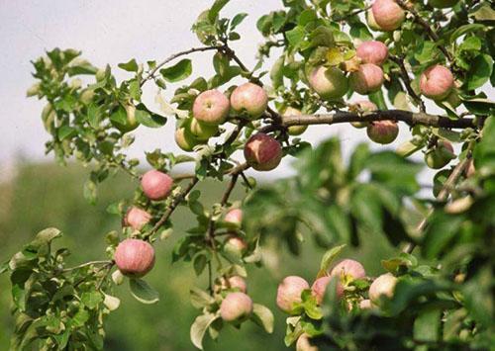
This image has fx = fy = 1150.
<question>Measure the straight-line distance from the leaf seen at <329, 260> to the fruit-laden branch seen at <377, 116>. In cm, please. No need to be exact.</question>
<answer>about 26 cm</answer>
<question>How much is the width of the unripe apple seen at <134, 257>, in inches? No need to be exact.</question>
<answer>about 3 in</answer>
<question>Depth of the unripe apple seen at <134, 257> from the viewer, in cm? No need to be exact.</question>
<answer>about 198 cm</answer>
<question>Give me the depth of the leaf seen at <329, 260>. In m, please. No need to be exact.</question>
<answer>about 1.92 m</answer>
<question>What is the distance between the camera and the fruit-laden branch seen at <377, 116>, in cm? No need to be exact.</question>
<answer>about 196 cm</answer>
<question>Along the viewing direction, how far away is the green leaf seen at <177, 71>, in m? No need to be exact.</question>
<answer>about 2.01 m</answer>
